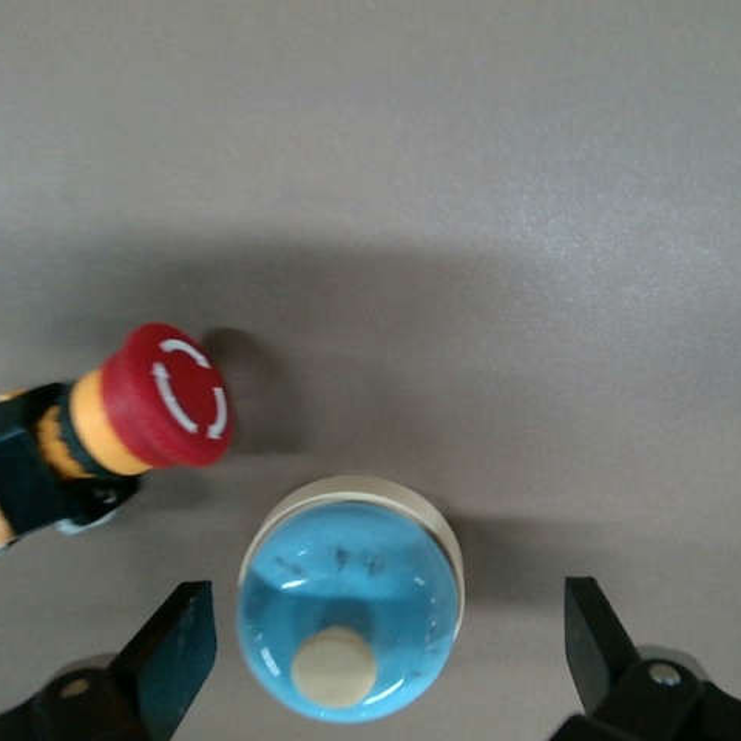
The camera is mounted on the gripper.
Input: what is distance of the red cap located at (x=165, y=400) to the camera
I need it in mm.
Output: 143
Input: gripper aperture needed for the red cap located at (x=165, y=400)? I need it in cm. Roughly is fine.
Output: 3
